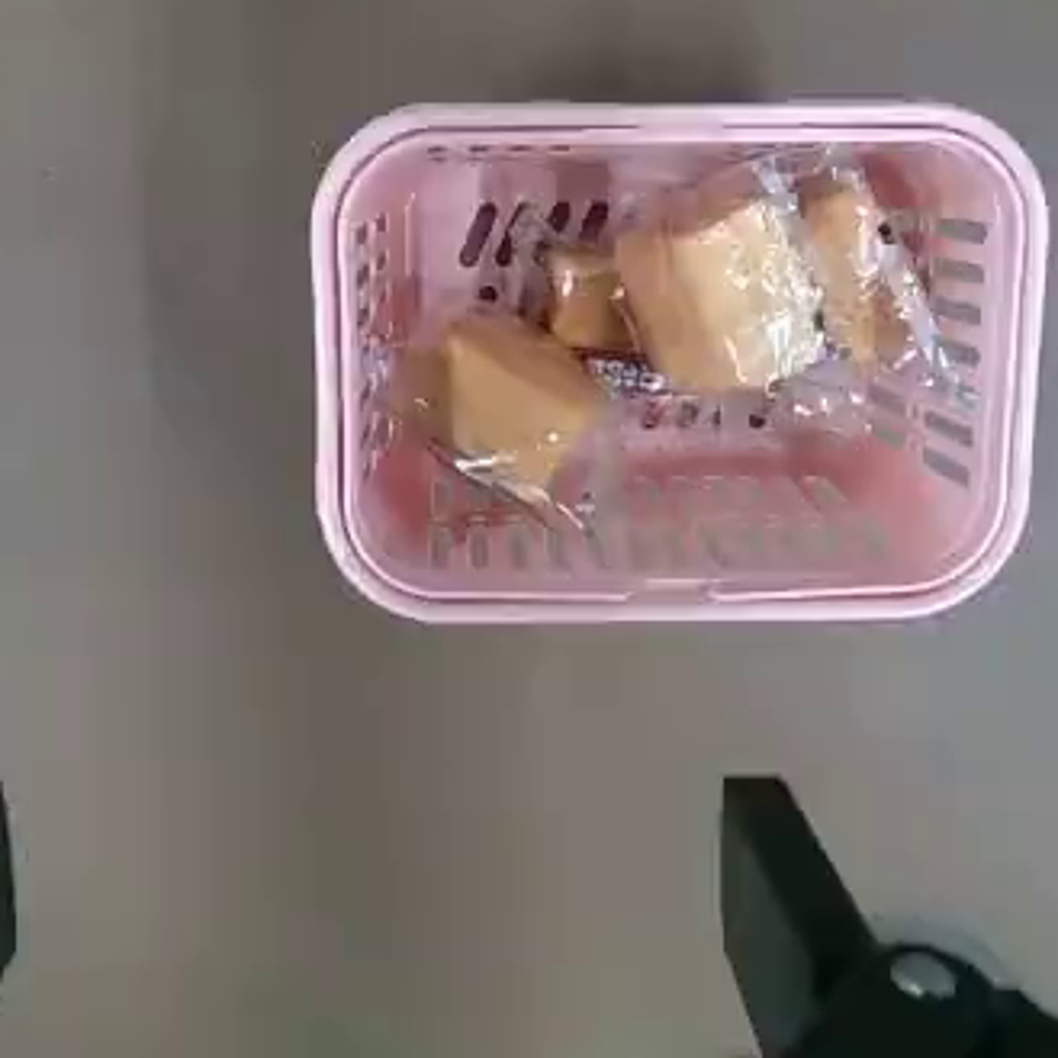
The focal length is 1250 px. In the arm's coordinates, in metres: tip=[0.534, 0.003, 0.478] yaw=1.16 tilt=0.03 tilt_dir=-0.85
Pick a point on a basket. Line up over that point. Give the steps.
Basket: pixel (667, 538)
Going straight down, the gripper lands at: (440, 352)
Offset right in the image ≈ 0.098 m
Offset up in the image ≈ -0.086 m
Image right, in the arm's axes = (cos(yaw), sin(yaw)) = (cos(1.16), sin(1.16)) = (0.399, 0.917)
Image up, in the arm's axes = (-sin(yaw), cos(yaw)) = (-0.917, 0.399)
Move = offset right · image right + offset up · image up = 0.098 · (0.399, 0.917) + (-0.086) · (-0.917, 0.399) = (0.118, 0.056) m
New position = tip + move = (0.534, 0.003) + (0.118, 0.056) = (0.652, 0.059) m
Length of the move = √(0.118² + 0.056²) = 0.131 m
Lined up to begin with (within 0.02 m)? 0.131 ≥ 0.02, so no
